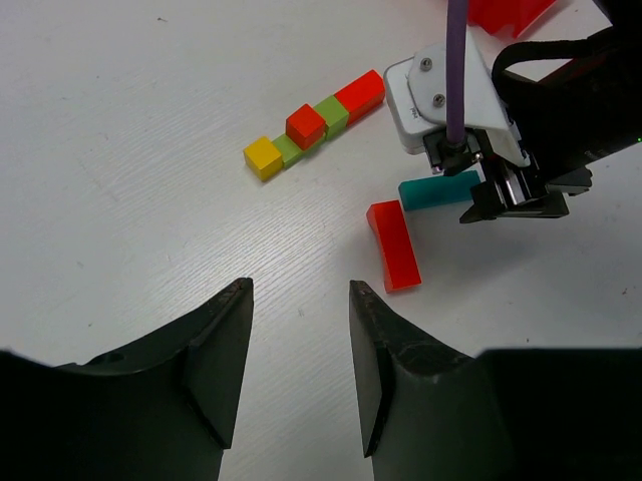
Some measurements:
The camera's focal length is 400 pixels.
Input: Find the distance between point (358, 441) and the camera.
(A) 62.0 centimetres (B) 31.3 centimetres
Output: (B)
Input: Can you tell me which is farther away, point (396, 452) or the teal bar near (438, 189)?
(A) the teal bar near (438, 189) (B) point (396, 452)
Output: (A)
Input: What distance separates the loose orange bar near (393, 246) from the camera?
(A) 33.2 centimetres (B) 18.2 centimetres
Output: (A)
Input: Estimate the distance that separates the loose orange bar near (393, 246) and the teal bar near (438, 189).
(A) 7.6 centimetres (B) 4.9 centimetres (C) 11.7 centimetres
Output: (A)
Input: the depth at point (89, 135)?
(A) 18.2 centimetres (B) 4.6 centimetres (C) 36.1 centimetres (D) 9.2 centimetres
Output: (C)
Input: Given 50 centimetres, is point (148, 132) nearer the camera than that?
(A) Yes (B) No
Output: (A)
